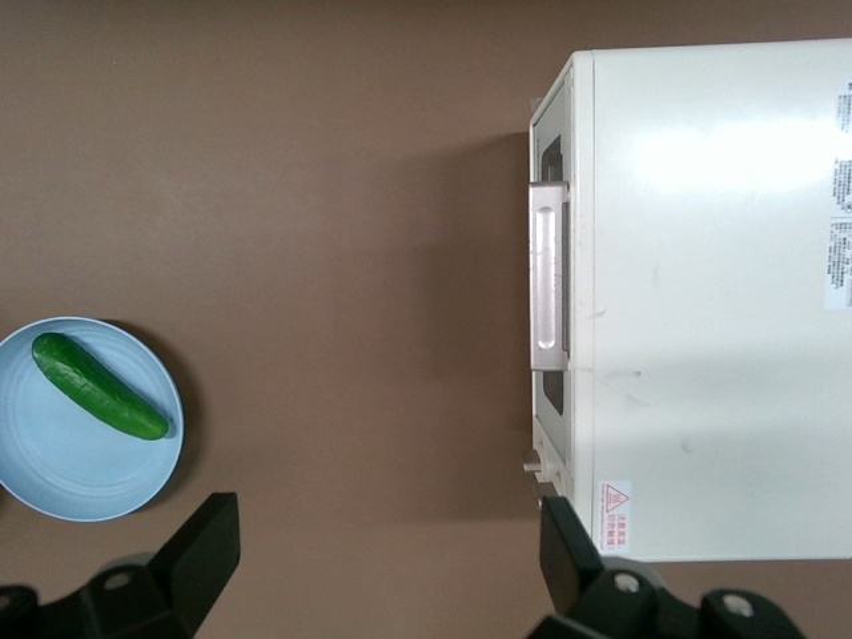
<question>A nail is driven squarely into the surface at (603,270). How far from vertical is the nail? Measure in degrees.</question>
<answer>~3 deg</answer>
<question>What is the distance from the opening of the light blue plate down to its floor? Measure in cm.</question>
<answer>~2 cm</answer>
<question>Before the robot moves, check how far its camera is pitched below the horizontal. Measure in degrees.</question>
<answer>~85 deg</answer>
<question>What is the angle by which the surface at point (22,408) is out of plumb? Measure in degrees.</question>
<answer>~73 deg</answer>
